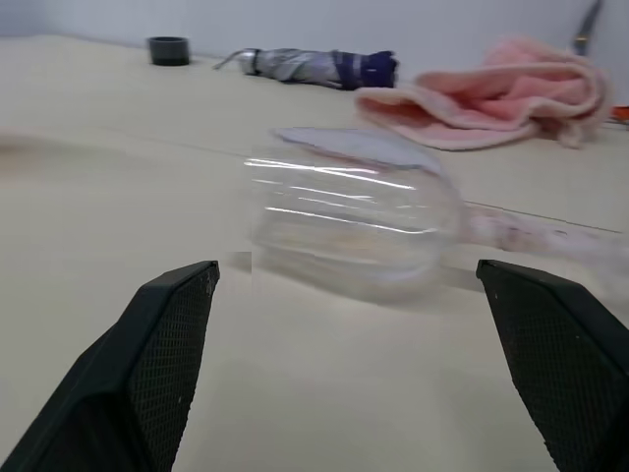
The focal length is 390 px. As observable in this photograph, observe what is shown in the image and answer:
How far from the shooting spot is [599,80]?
391mm

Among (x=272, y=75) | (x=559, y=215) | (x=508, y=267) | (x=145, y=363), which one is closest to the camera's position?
(x=145, y=363)

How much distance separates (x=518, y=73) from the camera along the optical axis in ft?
1.354

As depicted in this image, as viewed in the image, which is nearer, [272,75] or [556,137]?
[556,137]

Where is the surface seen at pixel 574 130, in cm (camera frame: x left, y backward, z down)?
(-28.1, -40.8, -11.3)

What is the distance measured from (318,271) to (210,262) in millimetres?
102

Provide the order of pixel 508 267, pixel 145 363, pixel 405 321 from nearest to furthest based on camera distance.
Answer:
1. pixel 145 363
2. pixel 508 267
3. pixel 405 321

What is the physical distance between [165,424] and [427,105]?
397mm

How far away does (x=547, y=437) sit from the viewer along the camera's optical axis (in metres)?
0.073

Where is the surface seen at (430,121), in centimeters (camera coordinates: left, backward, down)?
(-13.2, -42.2, -12.5)

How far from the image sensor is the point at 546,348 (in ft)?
0.240

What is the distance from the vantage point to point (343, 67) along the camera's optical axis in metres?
0.548

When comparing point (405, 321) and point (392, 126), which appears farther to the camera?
point (392, 126)

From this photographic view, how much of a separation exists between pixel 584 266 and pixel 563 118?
10.73 inches

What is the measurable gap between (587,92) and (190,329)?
46.3cm

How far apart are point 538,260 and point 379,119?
27.0 cm

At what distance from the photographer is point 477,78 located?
435mm

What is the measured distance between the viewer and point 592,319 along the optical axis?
2.60 inches

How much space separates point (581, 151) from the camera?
379 millimetres

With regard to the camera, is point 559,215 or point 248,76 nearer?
point 559,215

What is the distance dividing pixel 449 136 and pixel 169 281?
1.212 ft

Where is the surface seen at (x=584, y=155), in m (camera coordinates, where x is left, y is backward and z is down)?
(-0.265, -0.371, -0.078)

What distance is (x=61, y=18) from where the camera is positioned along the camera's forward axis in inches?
30.94
